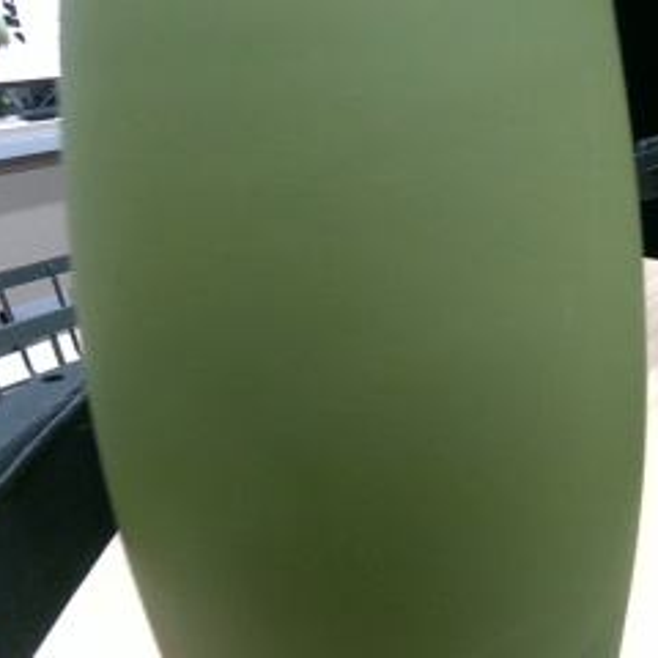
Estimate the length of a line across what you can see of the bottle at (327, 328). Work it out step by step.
True span ≈ 5.0 cm
Opposite edges: (83, 328), (642, 328)
Span in pixels = 642 - 83 = 559 px
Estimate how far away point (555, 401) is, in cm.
4.3
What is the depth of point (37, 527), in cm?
6.7
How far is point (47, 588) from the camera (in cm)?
7.0
